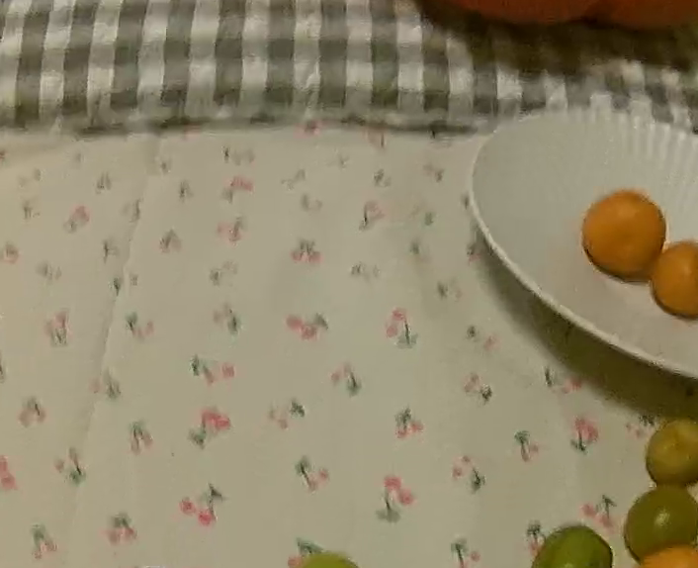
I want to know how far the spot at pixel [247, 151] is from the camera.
42.2 cm.
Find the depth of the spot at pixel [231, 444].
27.6 cm.
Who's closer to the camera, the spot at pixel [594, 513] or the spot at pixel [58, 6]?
The spot at pixel [594, 513].
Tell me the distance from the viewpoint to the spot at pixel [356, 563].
24.3 cm.
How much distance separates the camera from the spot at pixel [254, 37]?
43.0 cm.
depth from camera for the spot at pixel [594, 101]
45.0 cm.
